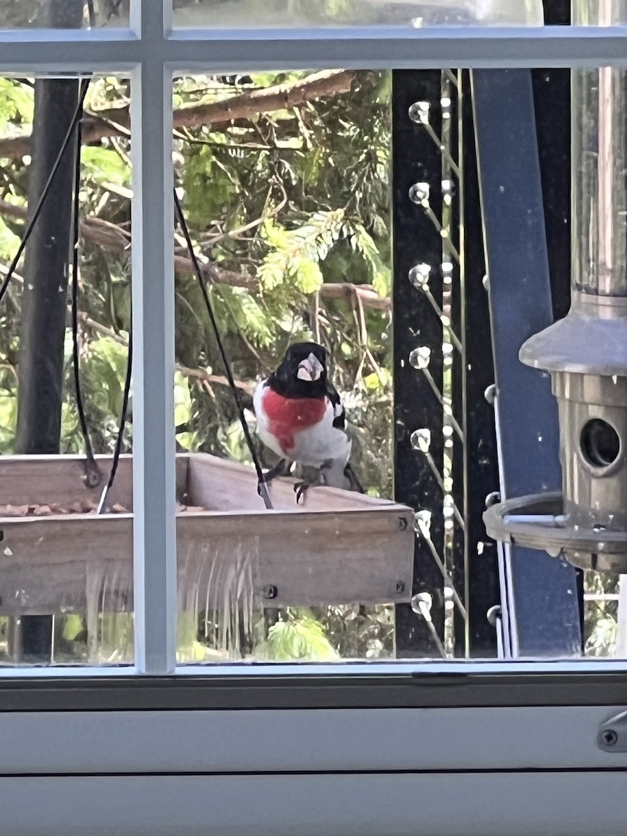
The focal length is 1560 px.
Would you say the black hanging cord @ x=75, y=251 sits under 3 ft away from the camera? Yes or no? No
Would you say the spot at x=57, y=322 sits under 7.6 ft away from the camera? Yes or no? Yes
Would you say the spot at x=254, y=164 sits under 3.9 ft away from the camera? Yes or no? No
Would you say the spot at x=297, y=13 sits under 9.3 ft away from the camera? Yes or no? Yes
Would you say the spot at x=333, y=537 sits under 10 ft away from the camera? Yes or no? Yes
I'd like to know the distance between the spot at x=297, y=13 and the black hanging cord @ x=75, y=251. Use feet. Digits only. 1.1
Length of the straight line joining the spot at x=333, y=537 and the spot at x=57, y=322 in feet? Digits only. 1.1
